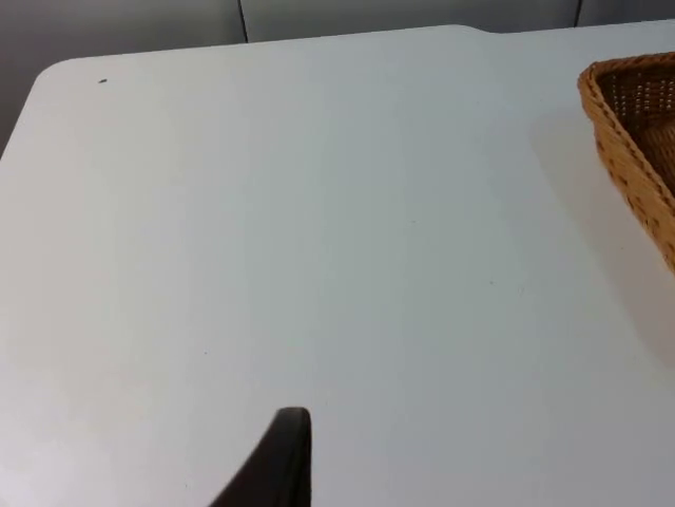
true distance the spot at column 276, row 200 to the spot at column 421, row 128 (inches): 6
camera depth of the spot at column 107, row 296 (inches): 19
the spot at column 421, row 128 distance from viewpoint (inches): 24
nearer of the spot at column 601, row 43 and the spot at column 131, row 192: spot at column 131, row 192
camera-to-spot at column 276, row 200 distance (inches): 22
3D distance between the spot at column 107, row 296 and the spot at column 362, row 154 (inches): 10
Euclidean distance the spot at column 336, row 217 to the spot at column 601, row 43 (inches): 14
